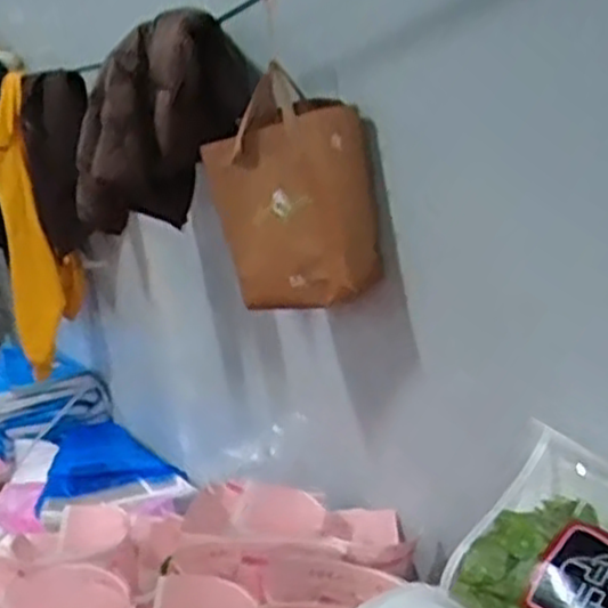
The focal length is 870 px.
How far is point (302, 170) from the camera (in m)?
1.23
